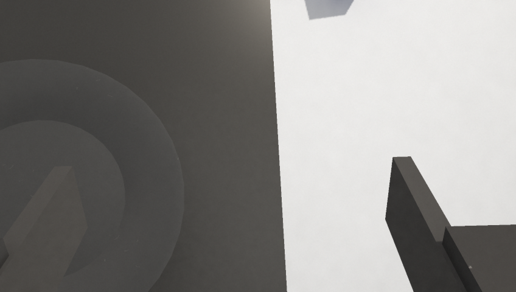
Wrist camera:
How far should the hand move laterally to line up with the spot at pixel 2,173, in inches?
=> Left 7.4 inches
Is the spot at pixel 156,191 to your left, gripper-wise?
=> Yes
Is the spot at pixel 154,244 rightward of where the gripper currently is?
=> No
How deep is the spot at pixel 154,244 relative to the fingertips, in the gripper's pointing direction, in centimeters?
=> About 17.3 centimeters
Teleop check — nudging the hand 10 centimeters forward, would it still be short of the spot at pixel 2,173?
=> Yes
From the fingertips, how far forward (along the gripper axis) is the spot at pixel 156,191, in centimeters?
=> About 19.9 centimeters
